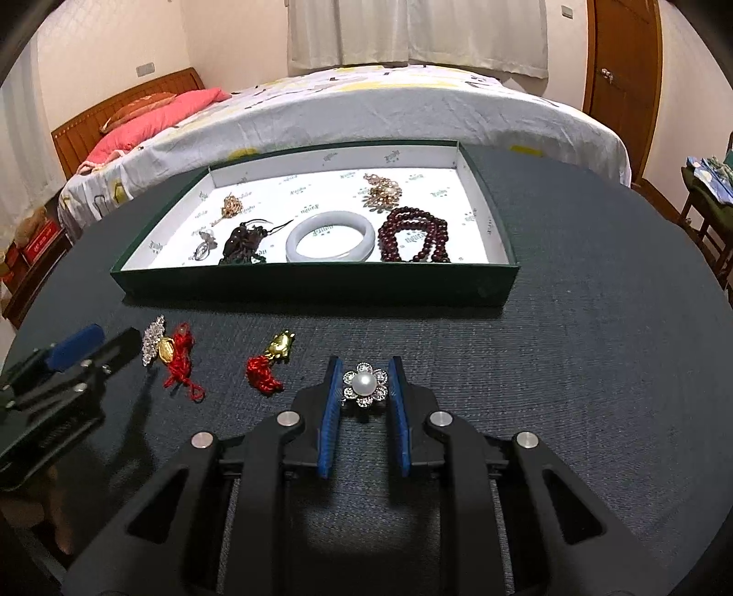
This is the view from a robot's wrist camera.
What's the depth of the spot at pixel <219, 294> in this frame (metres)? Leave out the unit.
0.179
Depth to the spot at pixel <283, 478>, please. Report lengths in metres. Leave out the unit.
0.056
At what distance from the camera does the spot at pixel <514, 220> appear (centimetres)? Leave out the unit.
22.8
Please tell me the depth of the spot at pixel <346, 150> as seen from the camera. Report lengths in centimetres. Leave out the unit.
29.1
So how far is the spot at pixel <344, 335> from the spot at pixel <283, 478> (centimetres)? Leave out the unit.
10.6
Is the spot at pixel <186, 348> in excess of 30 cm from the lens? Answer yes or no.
No.
